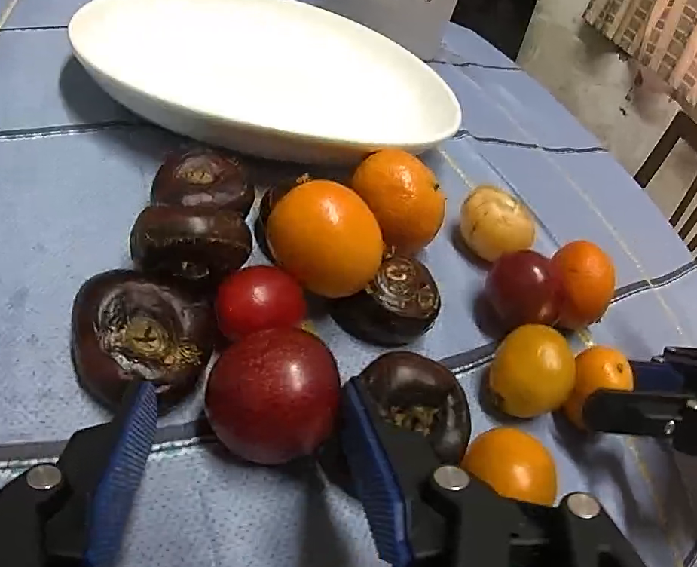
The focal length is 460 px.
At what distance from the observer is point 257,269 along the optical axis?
144mm

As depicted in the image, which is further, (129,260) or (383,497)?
(129,260)

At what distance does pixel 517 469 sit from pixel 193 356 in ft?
0.332

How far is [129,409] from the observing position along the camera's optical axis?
0.311 feet

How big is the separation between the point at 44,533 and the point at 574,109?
5.758 ft

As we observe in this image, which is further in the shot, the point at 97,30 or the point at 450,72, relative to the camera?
the point at 450,72

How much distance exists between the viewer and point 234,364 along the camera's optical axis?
117mm

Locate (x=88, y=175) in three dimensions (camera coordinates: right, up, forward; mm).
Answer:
(-114, 49, 179)

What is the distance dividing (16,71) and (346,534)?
307mm

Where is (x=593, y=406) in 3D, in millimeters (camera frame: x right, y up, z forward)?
(102, -48, 166)

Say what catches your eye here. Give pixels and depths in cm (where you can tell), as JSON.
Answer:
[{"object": "dark red plum", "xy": [273, 394], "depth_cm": 11.3}, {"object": "empty white dish", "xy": [255, 142], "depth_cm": 19.0}, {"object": "water chestnuts", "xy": [142, 334]}]

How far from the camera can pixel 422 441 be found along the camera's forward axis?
0.097 meters

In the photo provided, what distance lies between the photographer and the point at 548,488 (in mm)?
123

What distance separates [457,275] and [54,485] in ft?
0.648

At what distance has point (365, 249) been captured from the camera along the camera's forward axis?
0.503 ft

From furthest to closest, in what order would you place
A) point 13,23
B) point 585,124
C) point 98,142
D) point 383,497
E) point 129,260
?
point 585,124 > point 13,23 > point 98,142 > point 129,260 > point 383,497

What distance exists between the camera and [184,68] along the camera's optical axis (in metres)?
0.263

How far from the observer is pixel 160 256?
134mm
